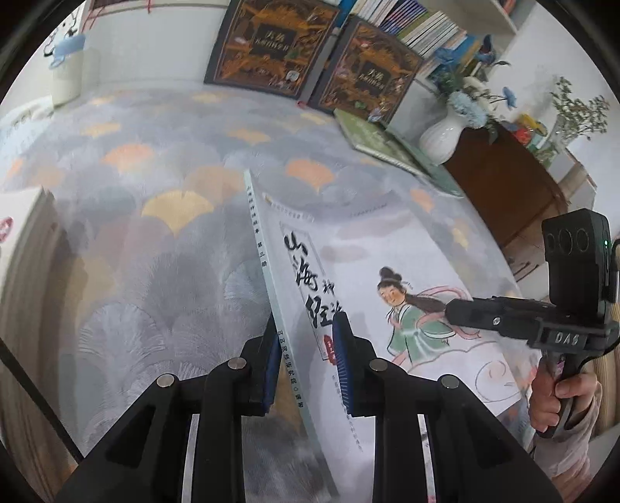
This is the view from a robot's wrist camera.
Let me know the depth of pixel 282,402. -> It's 11.6 cm away.
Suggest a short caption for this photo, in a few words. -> Grippers around an illustrated book
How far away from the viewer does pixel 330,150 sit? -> 31.0 cm from the camera.
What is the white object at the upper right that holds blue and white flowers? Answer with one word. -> Vase
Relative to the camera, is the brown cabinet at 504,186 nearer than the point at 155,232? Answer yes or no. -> No.
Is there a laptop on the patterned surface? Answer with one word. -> No
